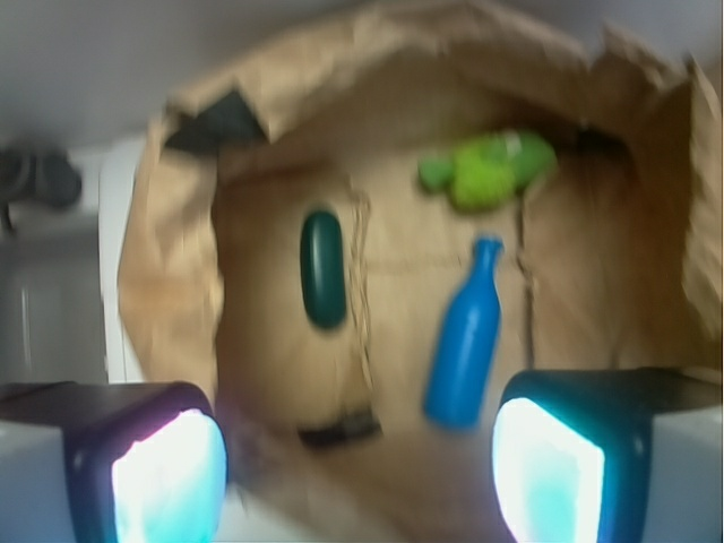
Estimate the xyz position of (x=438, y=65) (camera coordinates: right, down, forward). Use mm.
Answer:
(46, -104, 179)

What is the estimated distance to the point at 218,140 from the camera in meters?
0.14

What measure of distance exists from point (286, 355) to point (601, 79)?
0.22m

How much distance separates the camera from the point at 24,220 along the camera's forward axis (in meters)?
0.26

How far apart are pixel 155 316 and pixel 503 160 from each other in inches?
7.46

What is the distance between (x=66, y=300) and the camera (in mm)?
258

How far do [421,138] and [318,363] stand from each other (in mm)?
156

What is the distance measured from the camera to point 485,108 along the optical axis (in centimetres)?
21.5

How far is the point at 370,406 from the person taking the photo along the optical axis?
0.751 feet

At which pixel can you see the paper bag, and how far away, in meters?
(170, 294), 0.136 meters

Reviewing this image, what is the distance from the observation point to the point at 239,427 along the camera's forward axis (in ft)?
0.75

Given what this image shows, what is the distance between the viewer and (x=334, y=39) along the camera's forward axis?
0.15m

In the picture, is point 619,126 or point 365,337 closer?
point 619,126

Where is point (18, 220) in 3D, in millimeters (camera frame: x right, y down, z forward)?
(-242, -42, 258)

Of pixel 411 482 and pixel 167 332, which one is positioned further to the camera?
pixel 411 482

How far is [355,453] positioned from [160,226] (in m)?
0.17

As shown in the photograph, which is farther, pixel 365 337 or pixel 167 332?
pixel 365 337

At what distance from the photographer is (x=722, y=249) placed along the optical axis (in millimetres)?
126
